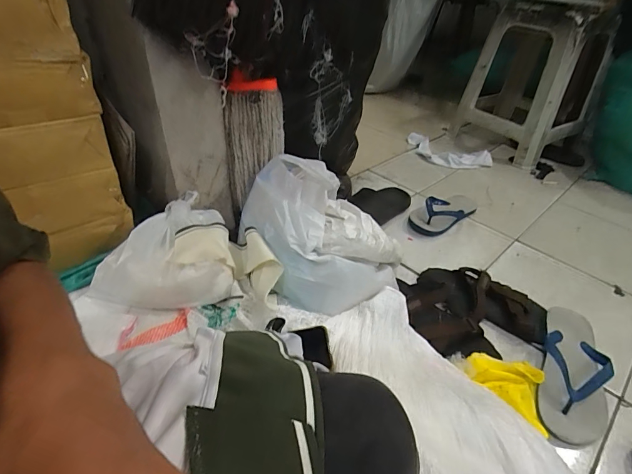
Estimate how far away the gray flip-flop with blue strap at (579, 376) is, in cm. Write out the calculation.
Edge pixels: (582, 315), (567, 444)
Physical size ≈ 21.9 cm
Apparent size = √((582 - 567)² + (444 - 315)²) = 130 px
Focal length ≈ 360 px
Distance = focal length · physical size / apparent size = 360 · 21.9 / 130 = 60.6 cm
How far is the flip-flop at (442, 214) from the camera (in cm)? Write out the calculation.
Edge pixels: (413, 230), (464, 196)
Physical size ≈ 16.7 cm
Apparent size = √((464 - 413)² + (230 - 196)²) = 61 px
Distance = focal length · physical size / apparent size = 360 · 16.7 / 61 = 98.6 cm
